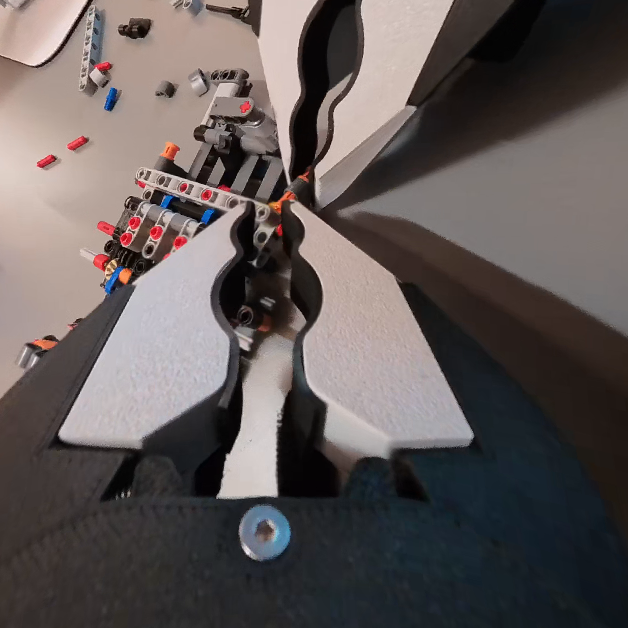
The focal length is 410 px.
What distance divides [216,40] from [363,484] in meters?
0.257

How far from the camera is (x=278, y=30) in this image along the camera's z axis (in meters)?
0.123

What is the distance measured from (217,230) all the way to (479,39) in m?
0.083

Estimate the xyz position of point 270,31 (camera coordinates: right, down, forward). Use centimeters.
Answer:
(-1.5, -9.6, 12.5)

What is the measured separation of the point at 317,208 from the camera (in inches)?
6.70

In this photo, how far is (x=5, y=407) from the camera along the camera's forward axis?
66 millimetres

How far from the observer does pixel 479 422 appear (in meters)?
0.073

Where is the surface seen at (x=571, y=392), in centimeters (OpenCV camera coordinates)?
(7.5, 2.1, 13.8)

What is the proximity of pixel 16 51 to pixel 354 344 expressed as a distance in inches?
17.22

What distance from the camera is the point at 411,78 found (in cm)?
11.2

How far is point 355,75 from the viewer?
11.9 cm

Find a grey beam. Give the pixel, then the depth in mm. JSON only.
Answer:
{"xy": [91, 47], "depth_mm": 260}

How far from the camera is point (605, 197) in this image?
0.141 meters

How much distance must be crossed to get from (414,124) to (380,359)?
12.8 cm

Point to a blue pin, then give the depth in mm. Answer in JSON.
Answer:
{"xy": [110, 97], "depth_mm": 242}

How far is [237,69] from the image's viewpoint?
0.182 meters
